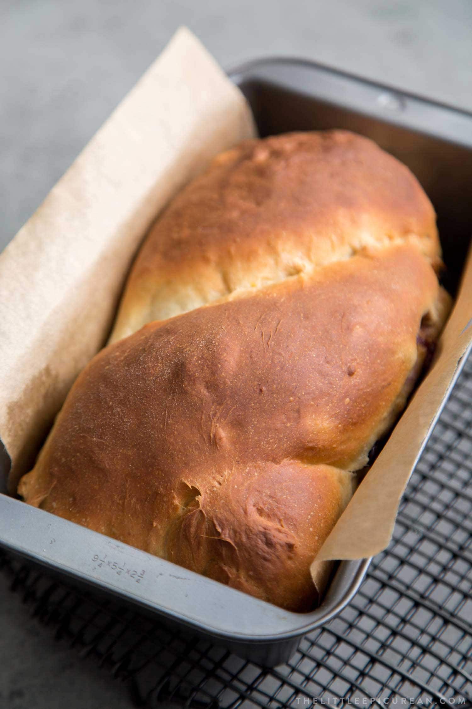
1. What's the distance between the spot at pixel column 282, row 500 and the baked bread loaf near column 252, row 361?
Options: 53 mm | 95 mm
53 mm
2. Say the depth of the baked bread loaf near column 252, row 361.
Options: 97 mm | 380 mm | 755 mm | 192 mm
380 mm
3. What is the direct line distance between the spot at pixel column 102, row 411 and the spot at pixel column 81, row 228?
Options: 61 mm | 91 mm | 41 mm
91 mm
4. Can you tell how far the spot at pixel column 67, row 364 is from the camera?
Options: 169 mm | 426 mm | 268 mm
426 mm
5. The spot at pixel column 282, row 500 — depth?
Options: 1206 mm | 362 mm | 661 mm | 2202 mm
362 mm
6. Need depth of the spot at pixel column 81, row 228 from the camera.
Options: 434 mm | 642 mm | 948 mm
434 mm
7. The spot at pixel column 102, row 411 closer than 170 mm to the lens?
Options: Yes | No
No
